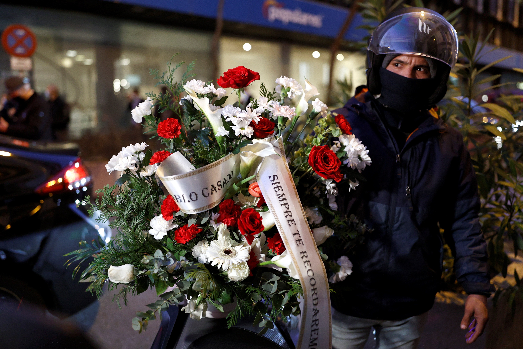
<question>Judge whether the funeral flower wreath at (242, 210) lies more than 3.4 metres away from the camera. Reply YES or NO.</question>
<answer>NO</answer>
